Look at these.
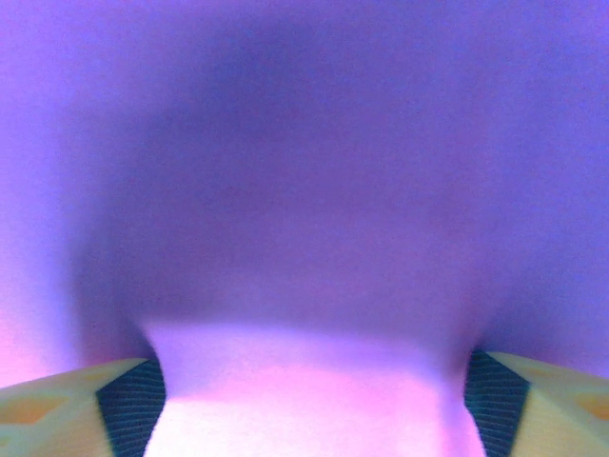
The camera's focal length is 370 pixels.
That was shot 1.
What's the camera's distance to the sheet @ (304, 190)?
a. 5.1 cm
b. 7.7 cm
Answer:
b.
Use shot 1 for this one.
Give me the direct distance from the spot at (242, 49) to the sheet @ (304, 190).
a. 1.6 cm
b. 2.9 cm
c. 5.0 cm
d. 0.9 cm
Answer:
b.
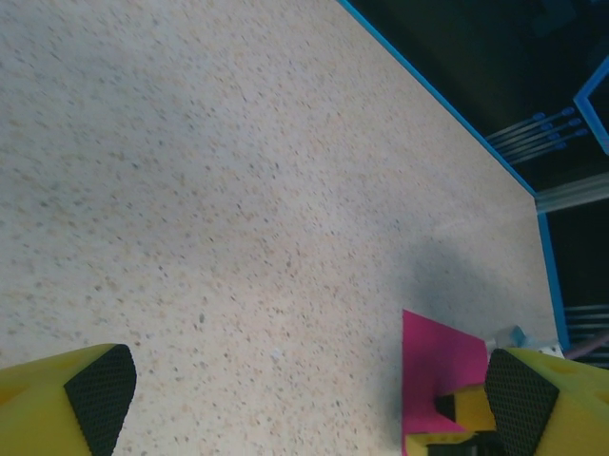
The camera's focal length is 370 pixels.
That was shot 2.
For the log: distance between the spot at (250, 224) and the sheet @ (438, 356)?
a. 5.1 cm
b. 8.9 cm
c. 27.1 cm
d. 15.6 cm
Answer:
c.
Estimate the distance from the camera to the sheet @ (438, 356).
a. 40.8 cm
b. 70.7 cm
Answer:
a.
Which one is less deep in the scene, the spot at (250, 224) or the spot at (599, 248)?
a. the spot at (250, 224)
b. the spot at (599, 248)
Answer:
a.
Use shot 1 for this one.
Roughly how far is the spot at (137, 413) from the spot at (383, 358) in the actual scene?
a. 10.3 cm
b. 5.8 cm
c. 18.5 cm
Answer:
b.
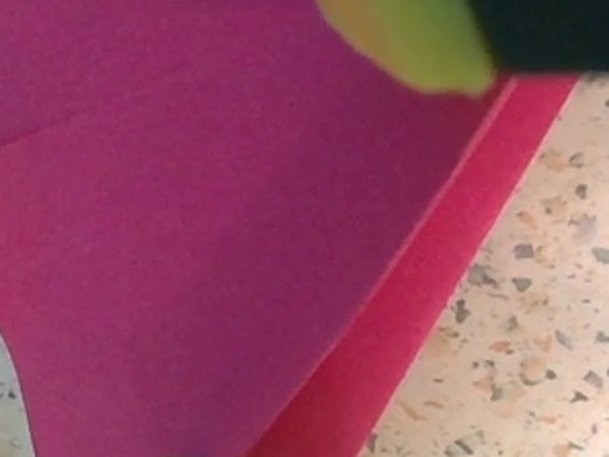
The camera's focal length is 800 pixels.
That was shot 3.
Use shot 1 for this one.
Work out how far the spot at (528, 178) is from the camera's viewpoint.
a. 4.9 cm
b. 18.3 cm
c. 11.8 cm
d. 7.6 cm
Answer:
d.
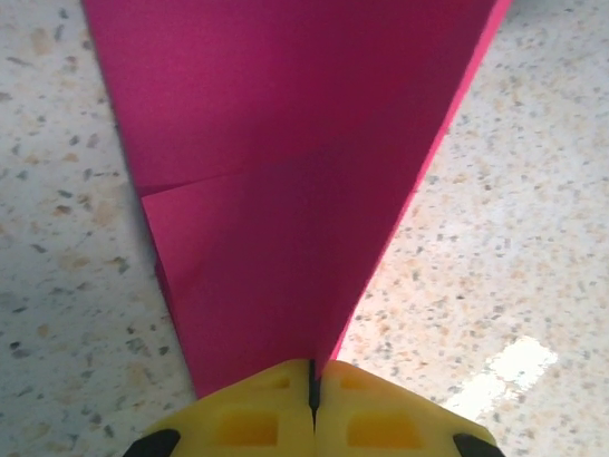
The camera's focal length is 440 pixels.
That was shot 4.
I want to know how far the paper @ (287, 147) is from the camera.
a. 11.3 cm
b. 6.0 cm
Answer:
a.
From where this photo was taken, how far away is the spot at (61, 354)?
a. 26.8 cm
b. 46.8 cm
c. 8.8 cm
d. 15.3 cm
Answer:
c.
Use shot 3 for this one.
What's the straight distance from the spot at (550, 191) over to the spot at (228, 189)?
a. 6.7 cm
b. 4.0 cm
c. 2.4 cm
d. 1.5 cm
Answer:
b.
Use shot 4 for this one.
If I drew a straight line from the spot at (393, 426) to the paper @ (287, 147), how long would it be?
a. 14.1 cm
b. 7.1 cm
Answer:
b.
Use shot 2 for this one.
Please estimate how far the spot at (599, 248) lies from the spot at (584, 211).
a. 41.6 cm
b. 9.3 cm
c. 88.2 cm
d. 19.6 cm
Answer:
b.
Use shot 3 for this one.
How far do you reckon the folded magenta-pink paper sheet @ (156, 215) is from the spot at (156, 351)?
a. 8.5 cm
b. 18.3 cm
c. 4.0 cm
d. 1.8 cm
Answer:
d.
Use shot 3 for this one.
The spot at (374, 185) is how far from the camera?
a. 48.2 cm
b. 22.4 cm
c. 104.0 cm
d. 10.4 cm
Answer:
d.
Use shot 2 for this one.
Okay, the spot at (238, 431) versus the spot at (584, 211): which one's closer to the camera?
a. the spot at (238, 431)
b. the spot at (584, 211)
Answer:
a.
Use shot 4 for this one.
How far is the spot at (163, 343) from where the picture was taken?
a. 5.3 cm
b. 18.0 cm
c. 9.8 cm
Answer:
c.
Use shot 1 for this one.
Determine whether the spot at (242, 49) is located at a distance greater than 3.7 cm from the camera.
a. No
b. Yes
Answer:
b.
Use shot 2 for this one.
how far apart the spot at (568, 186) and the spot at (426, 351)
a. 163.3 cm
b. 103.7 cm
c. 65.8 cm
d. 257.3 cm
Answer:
c.
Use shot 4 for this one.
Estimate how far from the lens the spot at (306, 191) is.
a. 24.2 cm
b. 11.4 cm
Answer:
b.
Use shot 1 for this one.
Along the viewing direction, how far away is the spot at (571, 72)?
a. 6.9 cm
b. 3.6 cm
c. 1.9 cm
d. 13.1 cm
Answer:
a.
